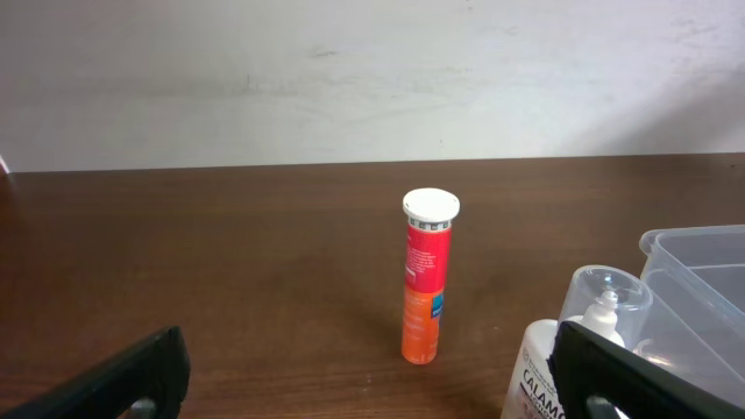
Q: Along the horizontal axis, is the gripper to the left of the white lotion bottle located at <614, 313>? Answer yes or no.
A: yes
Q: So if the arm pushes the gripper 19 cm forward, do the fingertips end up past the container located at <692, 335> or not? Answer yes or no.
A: yes
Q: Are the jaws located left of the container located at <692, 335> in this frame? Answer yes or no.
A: yes
